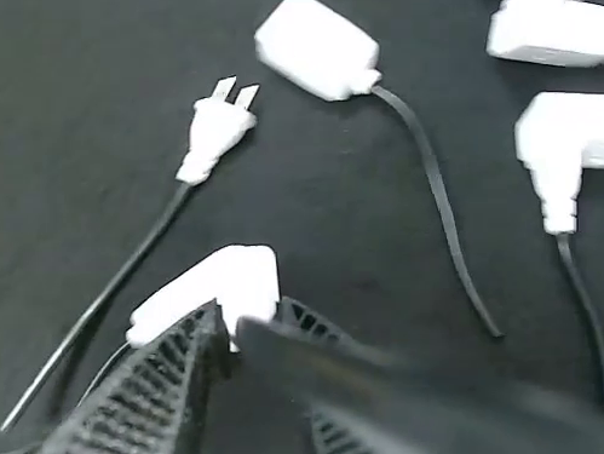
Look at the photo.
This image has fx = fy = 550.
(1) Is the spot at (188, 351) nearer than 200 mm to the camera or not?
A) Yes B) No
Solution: A
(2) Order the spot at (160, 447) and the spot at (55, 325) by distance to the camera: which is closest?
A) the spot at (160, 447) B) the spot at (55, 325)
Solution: A
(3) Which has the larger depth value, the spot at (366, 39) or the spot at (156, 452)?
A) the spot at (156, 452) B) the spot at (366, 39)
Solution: B
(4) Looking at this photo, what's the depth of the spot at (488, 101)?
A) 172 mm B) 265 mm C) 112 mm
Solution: B
